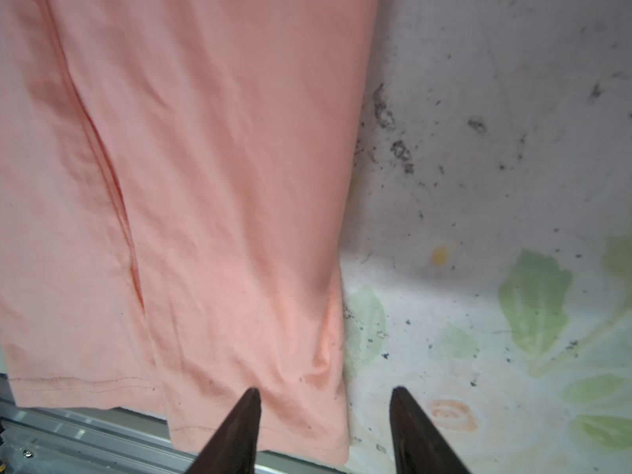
> Say whether point column 183, row 294 sits closer to the lens than point column 138, row 112 does.
No.
> Say whether point column 339, row 305 sits closer to the lens than point column 464, row 221 does.
No.
> Depth reading at point column 136, row 192, in cm? Round it.
~13 cm.
